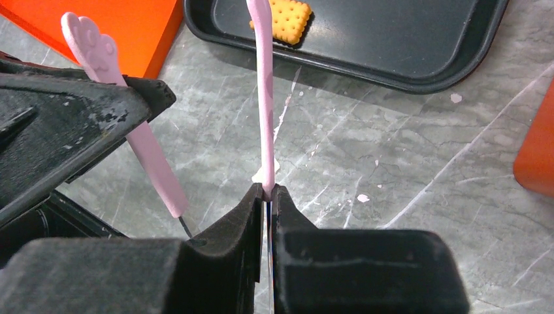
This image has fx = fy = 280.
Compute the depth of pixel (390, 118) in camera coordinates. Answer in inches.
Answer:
8.2
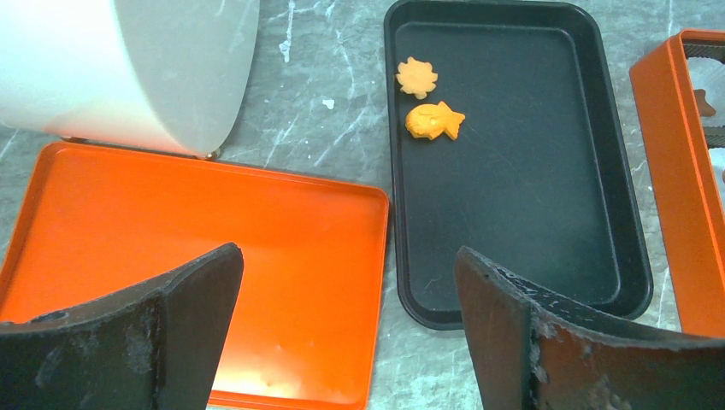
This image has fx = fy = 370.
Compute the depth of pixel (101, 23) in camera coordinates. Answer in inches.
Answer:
6.1
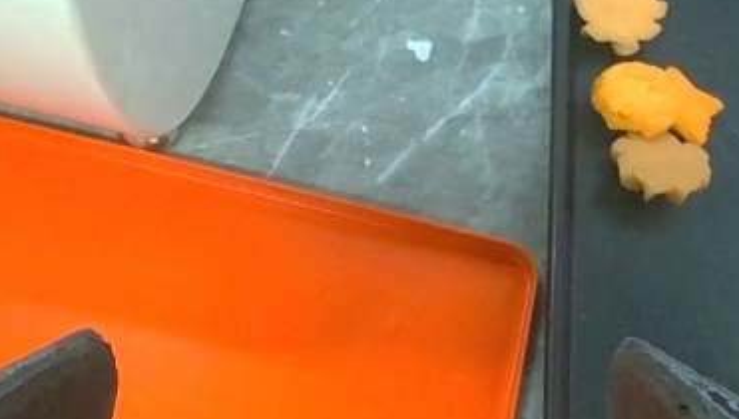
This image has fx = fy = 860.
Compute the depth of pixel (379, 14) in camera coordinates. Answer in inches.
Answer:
16.2
